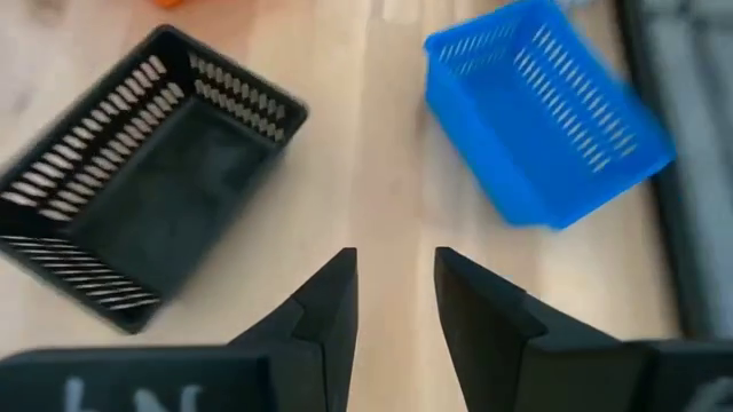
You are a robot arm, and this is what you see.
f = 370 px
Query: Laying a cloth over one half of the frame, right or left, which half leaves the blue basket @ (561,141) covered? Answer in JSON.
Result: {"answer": "right"}
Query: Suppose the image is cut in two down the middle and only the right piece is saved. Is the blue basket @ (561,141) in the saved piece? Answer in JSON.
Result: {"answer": "yes"}
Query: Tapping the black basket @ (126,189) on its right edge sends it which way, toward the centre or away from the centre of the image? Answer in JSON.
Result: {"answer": "away from the centre"}
